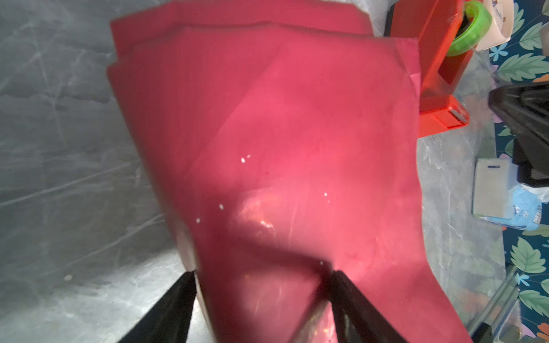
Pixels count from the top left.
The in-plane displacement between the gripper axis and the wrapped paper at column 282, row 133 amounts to one centimetre to the right and seven centimetres up.
